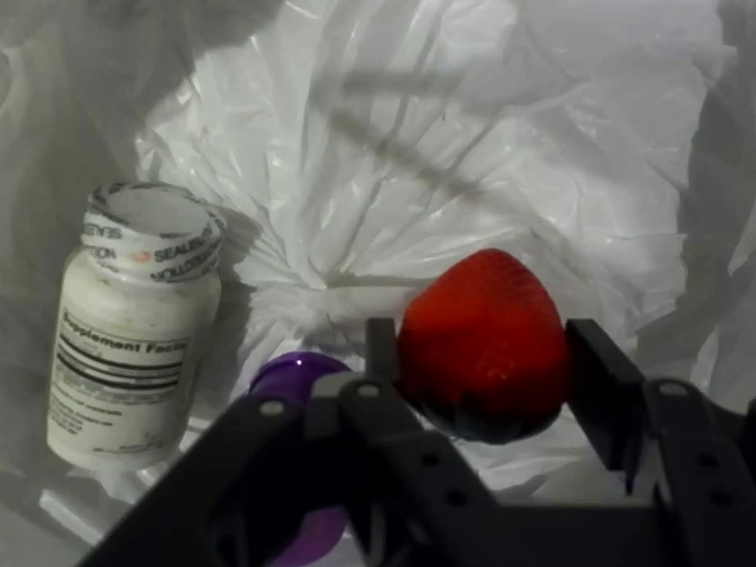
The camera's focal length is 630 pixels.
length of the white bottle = 9.1 centimetres.
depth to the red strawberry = 15.3 centimetres.
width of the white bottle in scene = 4.3 centimetres.
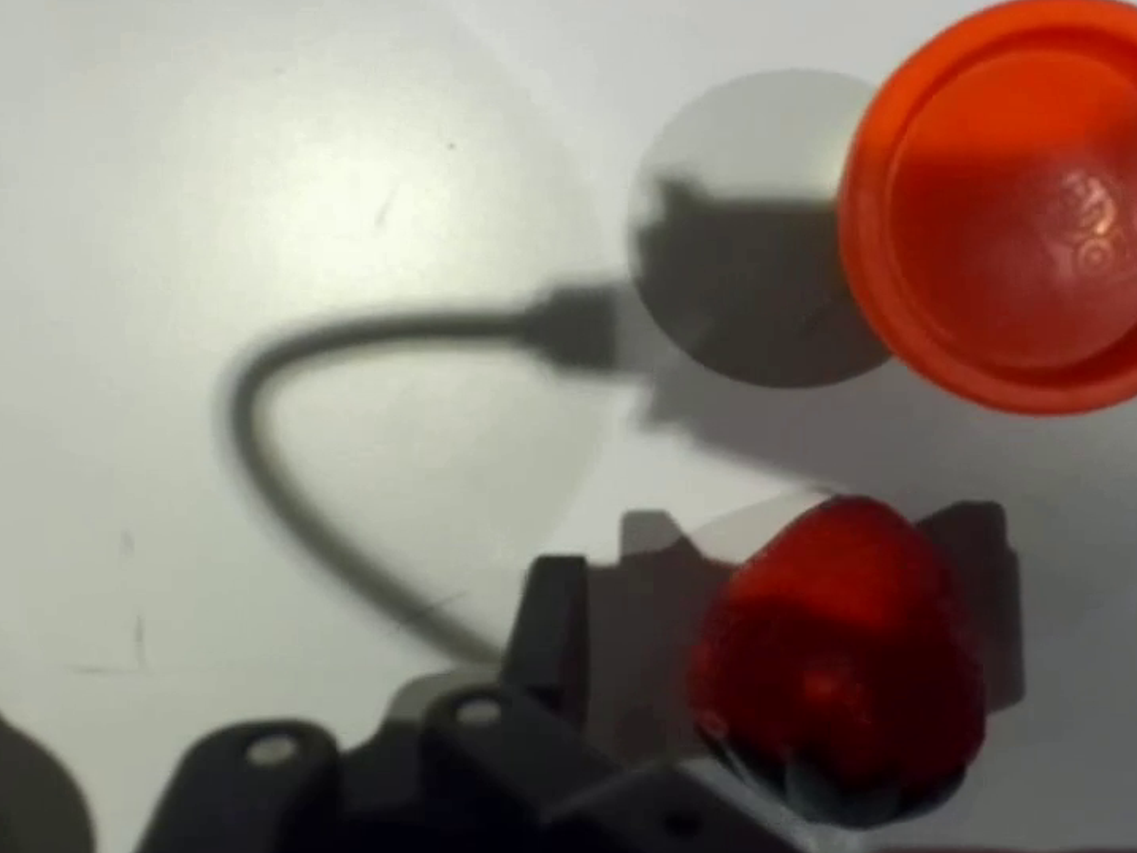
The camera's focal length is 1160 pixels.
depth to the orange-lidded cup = 14.6 centimetres.
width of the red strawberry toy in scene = 4.5 centimetres.
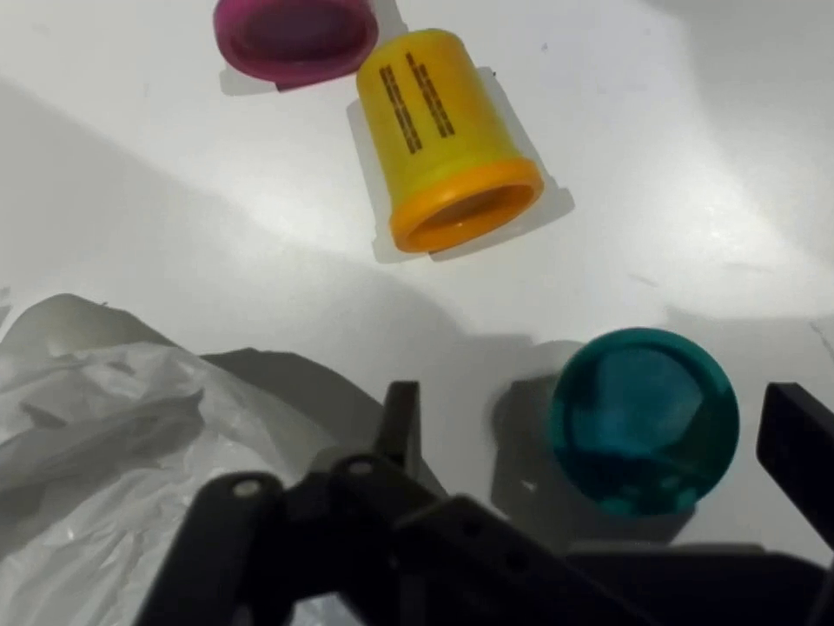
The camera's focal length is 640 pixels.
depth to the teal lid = 17.7 centimetres.
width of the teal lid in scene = 5.2 centimetres.
